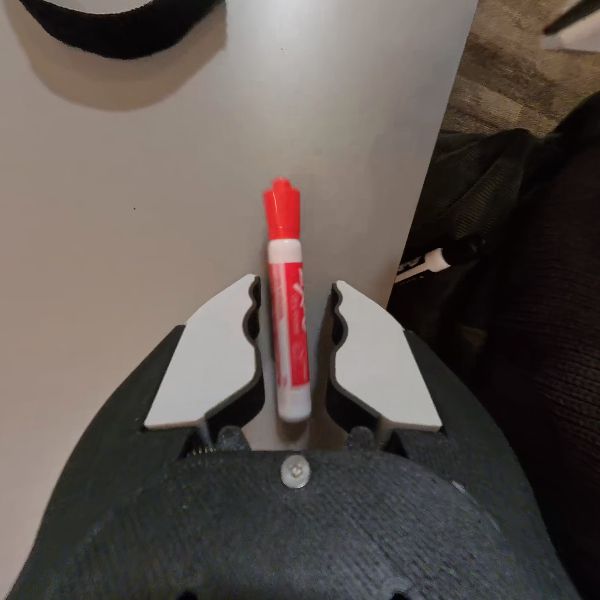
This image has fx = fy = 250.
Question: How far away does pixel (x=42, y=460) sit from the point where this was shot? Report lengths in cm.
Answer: 13.4

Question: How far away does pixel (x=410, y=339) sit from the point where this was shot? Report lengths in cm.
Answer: 8.8

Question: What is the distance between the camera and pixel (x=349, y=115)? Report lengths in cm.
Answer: 15.0

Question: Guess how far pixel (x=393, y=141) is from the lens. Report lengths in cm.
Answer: 15.4

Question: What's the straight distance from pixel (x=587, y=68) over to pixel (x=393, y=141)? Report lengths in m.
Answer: 1.551

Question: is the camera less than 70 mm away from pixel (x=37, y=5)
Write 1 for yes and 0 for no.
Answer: 0

